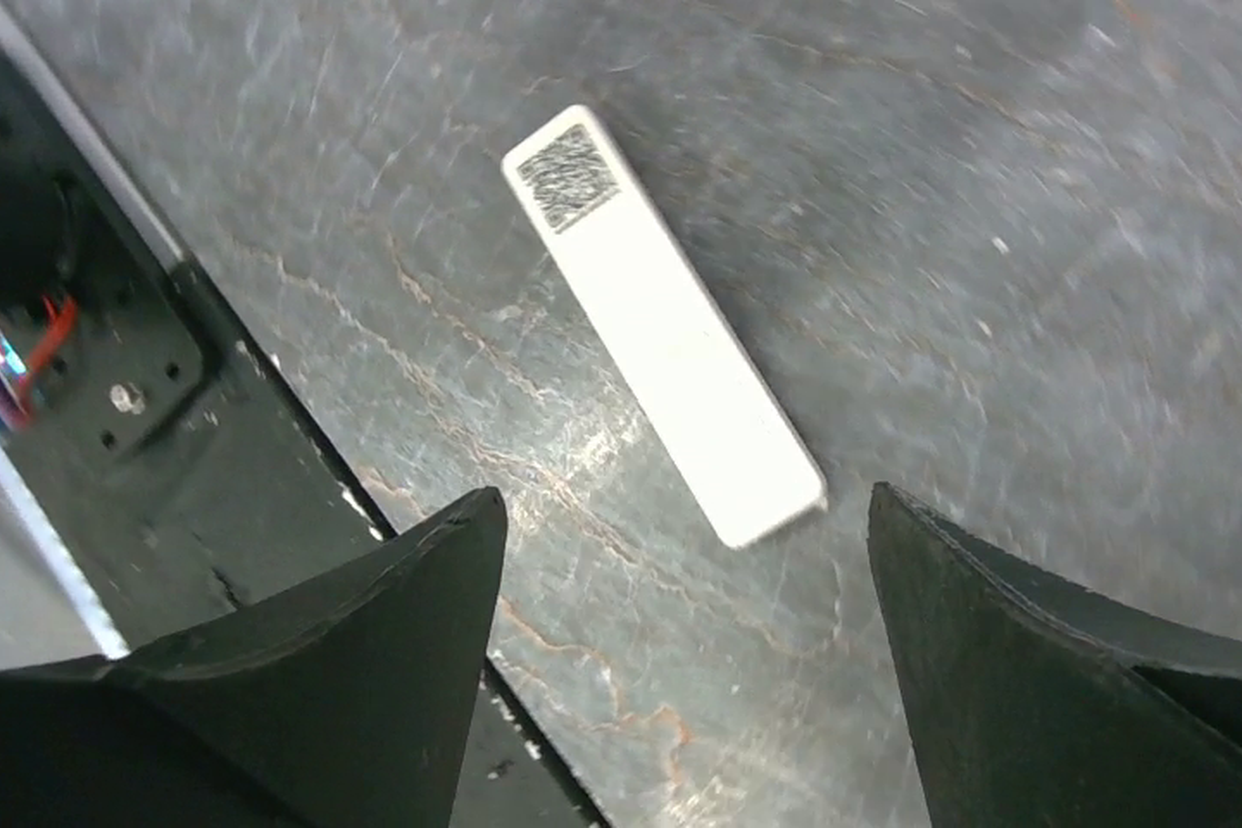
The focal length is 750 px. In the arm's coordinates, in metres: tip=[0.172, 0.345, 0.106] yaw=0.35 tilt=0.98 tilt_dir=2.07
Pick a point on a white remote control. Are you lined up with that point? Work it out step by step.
White remote control: at (739, 452)
Spot straight below the gripper: (742, 493)
Error right in the image ≈ -0.001 m
Error up in the image ≈ 0.012 m
Image right, in the arm's axes = (cos(yaw), sin(yaw)) = (cos(0.35), sin(0.35)) = (0.939, 0.343)
Image up, in the arm's axes = (-sin(yaw), cos(yaw)) = (-0.343, 0.939)
Move = error right × image right + error up × image up = -0.001 × (0.939, 0.343) + 0.012 × (-0.343, 0.939) = (-0.005, 0.011) m
Target = tip + move = (0.172, 0.345) + (-0.005, 0.011) = (0.167, 0.356) m
Distance to move = √((-0.005)² + 0.011²) = 0.012 m
Lined up (within 0.02 m)? 0.012 < 0.02, so yes
